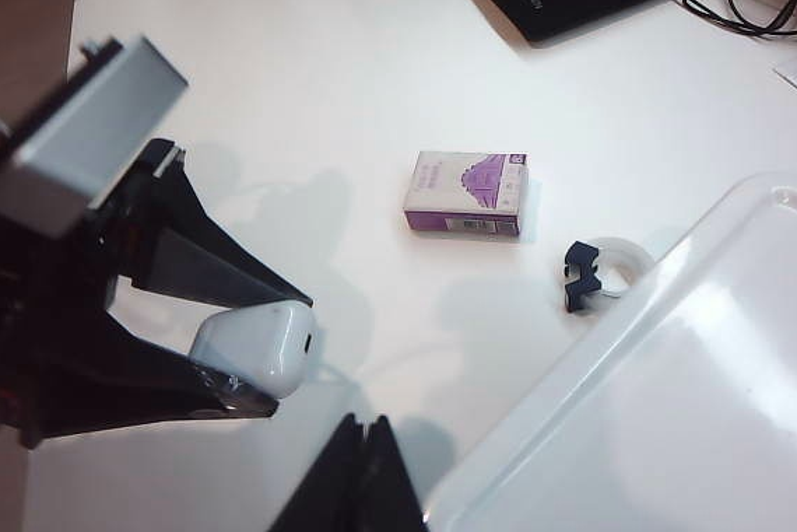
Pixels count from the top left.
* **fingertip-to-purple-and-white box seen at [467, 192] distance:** 12.3 in
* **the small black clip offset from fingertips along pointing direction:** 9.4 in
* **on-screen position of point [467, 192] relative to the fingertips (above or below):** Above
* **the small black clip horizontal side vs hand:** Right
